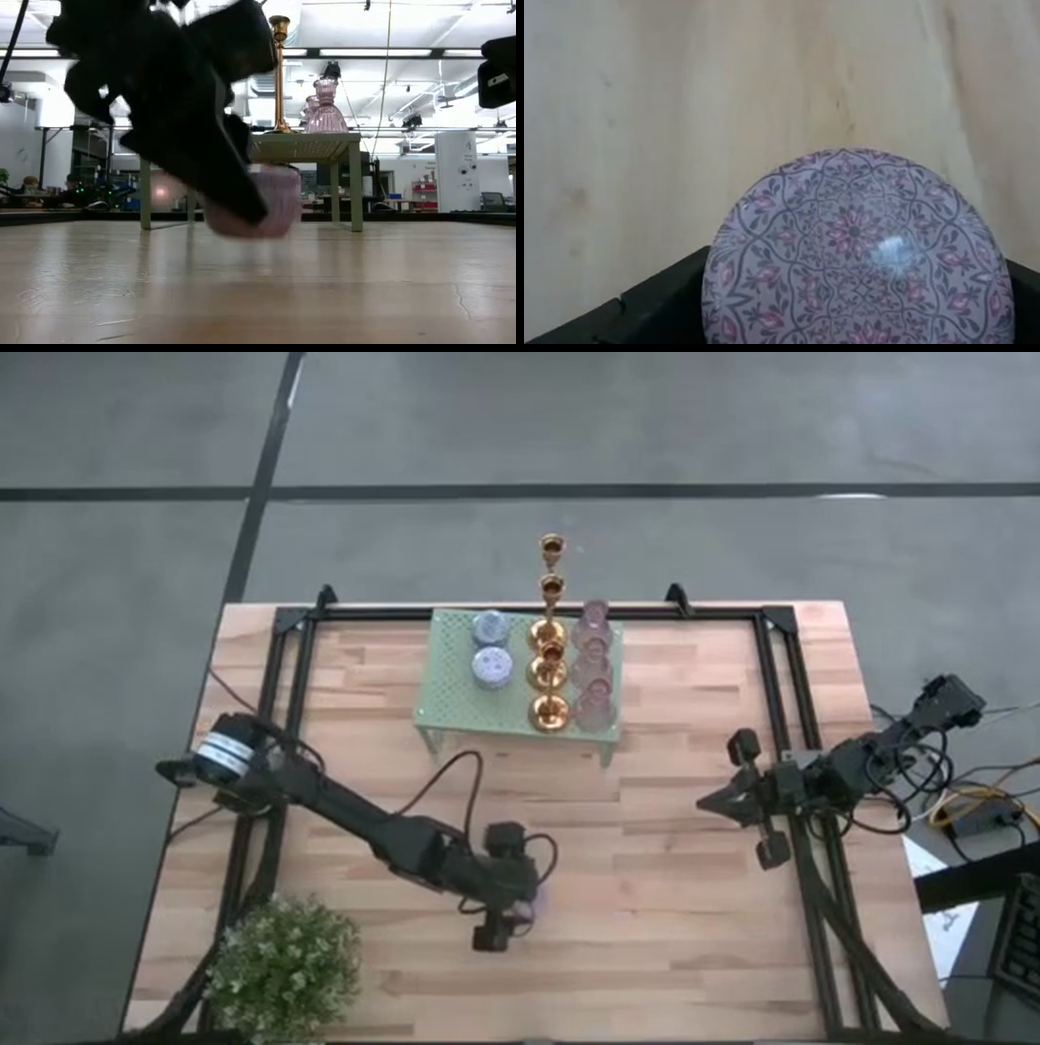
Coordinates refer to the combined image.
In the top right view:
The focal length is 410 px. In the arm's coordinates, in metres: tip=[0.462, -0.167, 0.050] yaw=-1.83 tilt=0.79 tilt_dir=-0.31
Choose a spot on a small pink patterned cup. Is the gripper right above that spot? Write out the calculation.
Small pink patterned cup: at (857, 283)
Going straight down, the gripper lands at: (845, 264)
Error right in the picture ≈ -0.002 m
Error up in the picture ≈ -0.012 m
Picture right, in the arm's axes = (cos(yaw), sin(yaw)) = (cos(-1.83), sin(-1.83)) = (-0.256, -0.967)
Picture up, in the arm's axes = (-sin(yaw), cos(yaw)) = (0.967, -0.256)
Move = error right × picture right + error up × picture up = -0.002 × (-0.256, -0.967) + (-0.012) × (0.967, -0.256) = (-0.011, 0.005) m
New position = tip + move = (0.462, -0.167) + (-0.011, 0.005) = (0.451, -0.162) m
Distance to move = √((-0.011)² + 0.005²) = 0.012 m
Lined up (within 0.02 m)? 0.012 < 0.02, so yes
